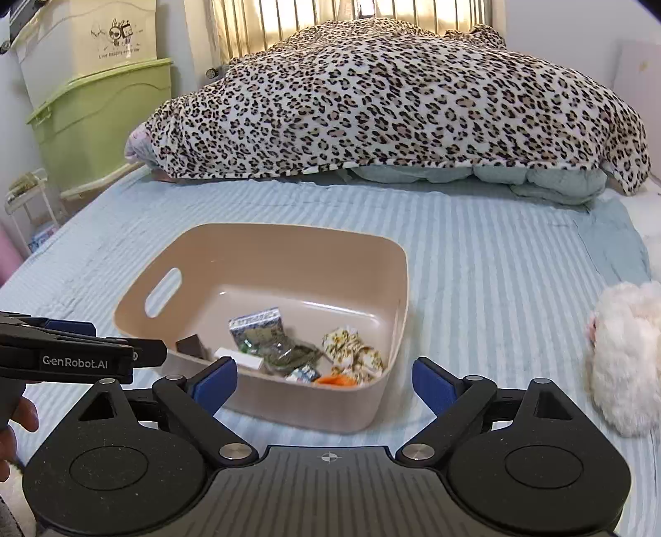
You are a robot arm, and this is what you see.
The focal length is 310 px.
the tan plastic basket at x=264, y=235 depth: 0.390 m
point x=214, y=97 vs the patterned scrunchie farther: point x=214, y=97
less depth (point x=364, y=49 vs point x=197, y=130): point x=364, y=49
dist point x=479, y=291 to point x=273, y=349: 0.301 m
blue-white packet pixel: x=254, y=324
